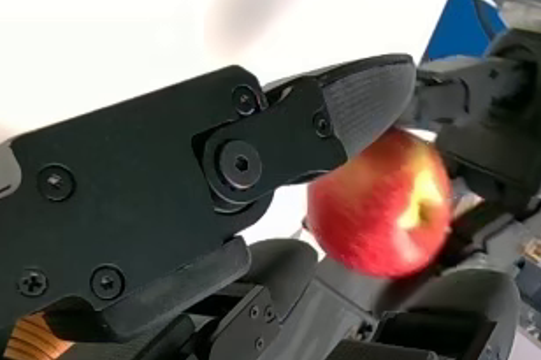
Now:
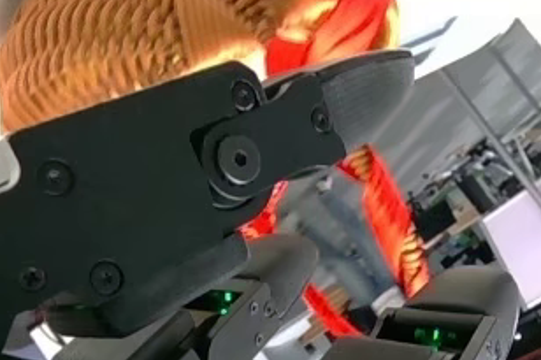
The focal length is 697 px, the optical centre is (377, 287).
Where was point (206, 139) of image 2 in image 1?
on the gripper
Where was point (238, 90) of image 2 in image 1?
on the gripper
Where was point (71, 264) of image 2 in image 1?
on the gripper
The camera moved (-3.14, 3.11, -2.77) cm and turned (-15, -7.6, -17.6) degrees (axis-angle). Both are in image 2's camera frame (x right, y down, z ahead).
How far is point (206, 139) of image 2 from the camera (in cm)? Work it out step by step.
Same point in image 1: it moves with the camera, so can't triangulate
Estimated depth: about 8.4 cm
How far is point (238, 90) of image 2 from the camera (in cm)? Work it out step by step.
Same point in image 1: it moves with the camera, so can't triangulate
Estimated depth: about 8.8 cm
